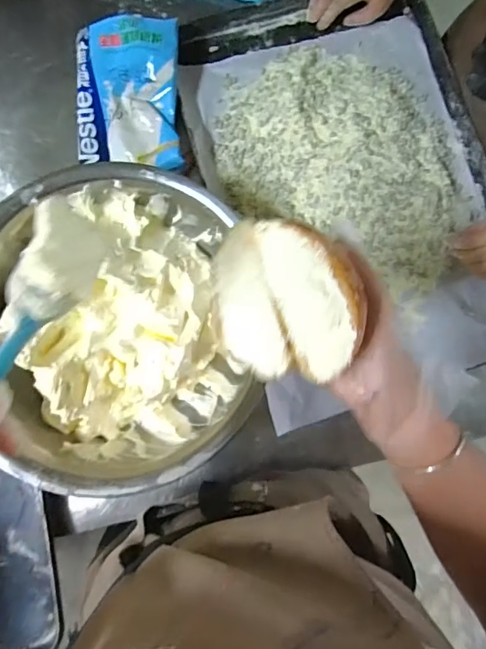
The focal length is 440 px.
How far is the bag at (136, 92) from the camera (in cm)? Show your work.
Endpoints: (130, 14), (130, 162)
Actual span ≈ 20.7 cm
Apparent span = 162 - 14 = 148 px
Depth = focal length * actual span / apparent span = 440 * 20.7 / 148 = 61.5 cm
